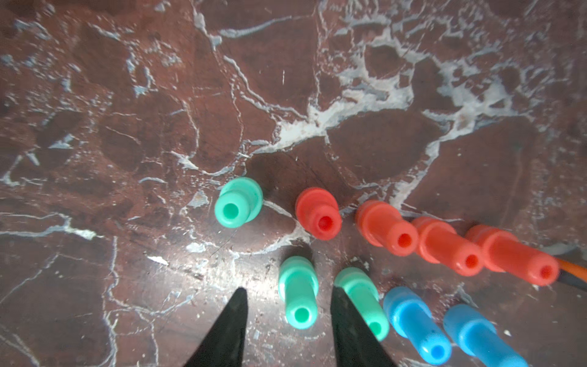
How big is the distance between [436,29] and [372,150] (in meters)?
0.083

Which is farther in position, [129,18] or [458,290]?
[458,290]

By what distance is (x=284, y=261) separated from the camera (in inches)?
5.74

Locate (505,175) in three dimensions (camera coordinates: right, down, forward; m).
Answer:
(0.154, -0.003, 0.145)

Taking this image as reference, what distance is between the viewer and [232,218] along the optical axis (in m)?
0.104

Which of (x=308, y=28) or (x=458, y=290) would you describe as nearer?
(x=308, y=28)

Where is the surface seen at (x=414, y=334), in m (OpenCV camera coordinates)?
(0.076, 0.087, 0.125)

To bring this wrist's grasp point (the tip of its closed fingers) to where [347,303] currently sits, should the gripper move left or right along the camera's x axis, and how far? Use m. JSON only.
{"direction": "right", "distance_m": 0.022}

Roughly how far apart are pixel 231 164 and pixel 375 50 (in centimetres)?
11.8

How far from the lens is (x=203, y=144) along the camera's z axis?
137mm

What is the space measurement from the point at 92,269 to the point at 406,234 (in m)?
0.204

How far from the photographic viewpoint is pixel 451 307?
0.155 meters

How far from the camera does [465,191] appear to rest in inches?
5.73

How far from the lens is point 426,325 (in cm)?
12.3

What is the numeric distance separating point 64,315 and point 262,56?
218 mm

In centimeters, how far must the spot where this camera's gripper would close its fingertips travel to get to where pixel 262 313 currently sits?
7.0

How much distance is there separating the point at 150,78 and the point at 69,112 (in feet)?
0.185

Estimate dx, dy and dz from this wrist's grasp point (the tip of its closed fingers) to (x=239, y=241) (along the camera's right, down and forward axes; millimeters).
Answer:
(-35, -11, 49)

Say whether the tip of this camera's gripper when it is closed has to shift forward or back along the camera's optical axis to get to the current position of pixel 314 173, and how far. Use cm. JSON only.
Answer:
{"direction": "forward", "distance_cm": 4.6}

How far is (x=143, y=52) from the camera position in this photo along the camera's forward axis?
0.426 ft

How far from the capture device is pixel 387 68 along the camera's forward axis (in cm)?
13.6

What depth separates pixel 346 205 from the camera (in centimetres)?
14.4

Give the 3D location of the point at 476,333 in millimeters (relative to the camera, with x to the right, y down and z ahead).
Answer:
(125, 95, 137)
